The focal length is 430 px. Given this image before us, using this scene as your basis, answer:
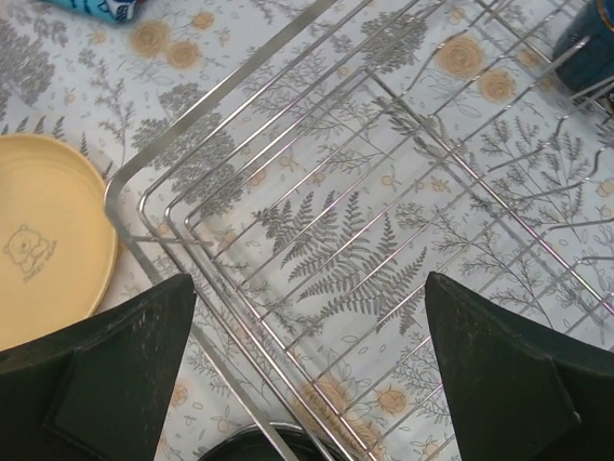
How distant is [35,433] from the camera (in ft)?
0.217

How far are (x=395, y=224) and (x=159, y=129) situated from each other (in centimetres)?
22.7

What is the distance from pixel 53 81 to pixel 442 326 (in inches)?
17.14

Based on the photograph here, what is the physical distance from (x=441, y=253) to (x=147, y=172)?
26.2cm

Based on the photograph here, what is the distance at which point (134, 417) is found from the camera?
102mm

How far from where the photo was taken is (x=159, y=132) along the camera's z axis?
1.262ft

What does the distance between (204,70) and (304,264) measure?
0.662 ft

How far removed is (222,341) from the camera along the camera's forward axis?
34.5 cm

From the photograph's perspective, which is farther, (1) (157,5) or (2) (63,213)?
(1) (157,5)

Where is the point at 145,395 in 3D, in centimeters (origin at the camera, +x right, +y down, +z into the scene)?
(-4.1, 4.2, 10.8)

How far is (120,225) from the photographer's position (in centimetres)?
25.5

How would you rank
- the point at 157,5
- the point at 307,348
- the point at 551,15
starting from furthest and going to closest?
the point at 157,5, the point at 551,15, the point at 307,348

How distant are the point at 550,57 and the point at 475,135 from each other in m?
0.096

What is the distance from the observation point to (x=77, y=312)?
357 millimetres

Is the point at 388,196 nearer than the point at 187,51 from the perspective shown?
Yes

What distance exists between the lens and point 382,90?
1.201 feet

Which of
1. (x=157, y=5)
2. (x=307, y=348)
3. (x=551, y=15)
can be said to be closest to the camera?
(x=307, y=348)

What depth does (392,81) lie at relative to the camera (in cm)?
36.6

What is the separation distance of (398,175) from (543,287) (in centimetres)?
14.1

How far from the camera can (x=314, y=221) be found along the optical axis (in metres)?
0.351

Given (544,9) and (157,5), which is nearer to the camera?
(544,9)

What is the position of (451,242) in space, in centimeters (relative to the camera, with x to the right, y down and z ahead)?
(11.5, 1.0, 33.6)

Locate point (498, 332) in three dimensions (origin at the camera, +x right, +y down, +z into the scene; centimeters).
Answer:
(4.2, 2.2, 9.1)
